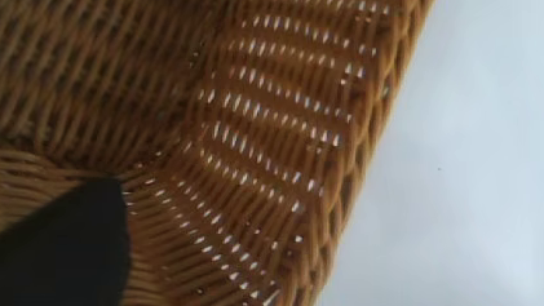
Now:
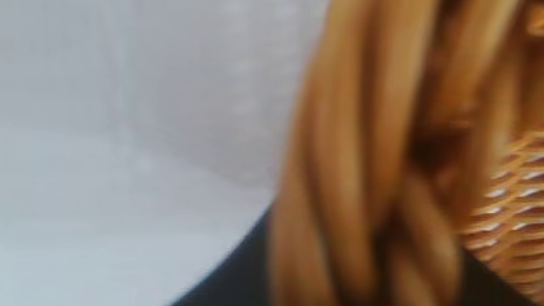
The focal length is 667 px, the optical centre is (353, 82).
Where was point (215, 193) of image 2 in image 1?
out of view
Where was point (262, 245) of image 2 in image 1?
on the gripper
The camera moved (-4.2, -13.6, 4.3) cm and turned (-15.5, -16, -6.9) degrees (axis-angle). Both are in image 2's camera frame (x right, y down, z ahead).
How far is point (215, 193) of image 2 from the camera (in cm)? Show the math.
In image 1: out of view, so can't triangulate
Estimated depth ≈ 15.7 cm
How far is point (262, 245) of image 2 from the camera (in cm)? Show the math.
In image 1: it moves with the camera, so can't triangulate
Estimated depth ≈ 9.0 cm
